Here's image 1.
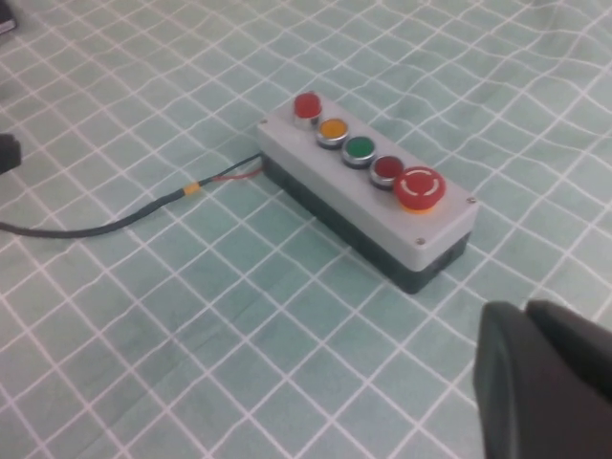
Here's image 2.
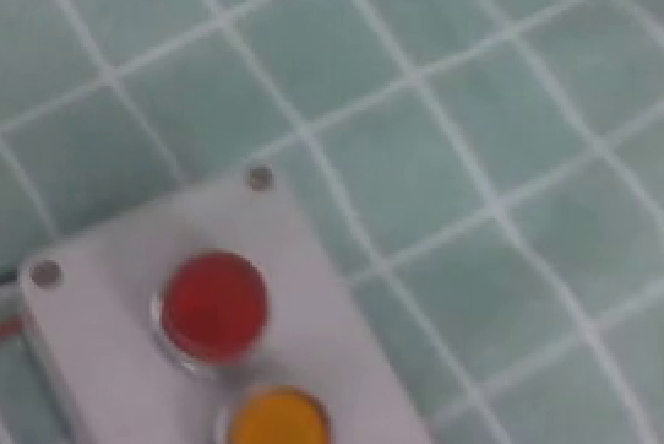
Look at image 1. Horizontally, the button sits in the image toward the right.
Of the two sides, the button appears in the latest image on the left.
